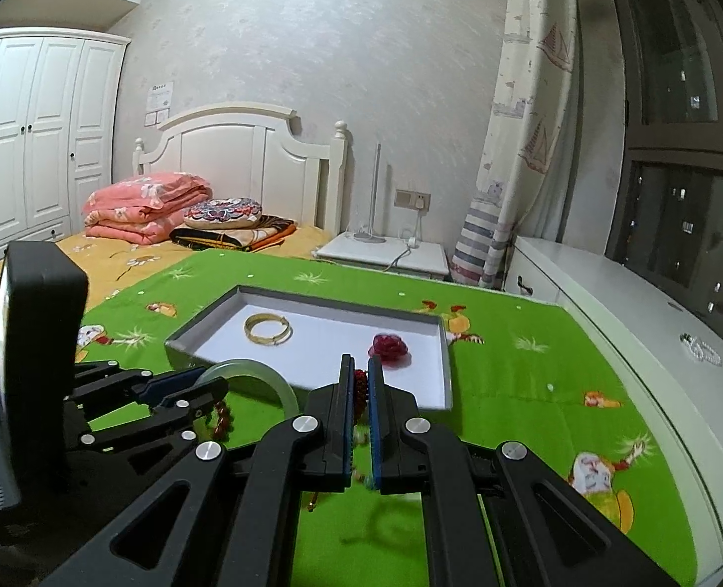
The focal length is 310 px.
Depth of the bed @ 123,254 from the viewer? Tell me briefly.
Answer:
In this image, the depth of the bed @ 123,254 is roughly 1.06m.
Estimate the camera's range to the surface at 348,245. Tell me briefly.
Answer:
In camera coordinates, the surface at 348,245 has a depth of 1.36m.
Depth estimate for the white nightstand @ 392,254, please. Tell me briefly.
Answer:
The white nightstand @ 392,254 has a depth from the camera of 1.27m.
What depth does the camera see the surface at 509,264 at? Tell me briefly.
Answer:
In this image, the depth of the surface at 509,264 is roughly 0.98m.
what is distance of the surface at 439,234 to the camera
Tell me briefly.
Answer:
The range from the camera to the surface at 439,234 is 1.51m.
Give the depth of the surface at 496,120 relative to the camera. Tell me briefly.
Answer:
Along the camera's viewing axis, the surface at 496,120 is 1.03m out.
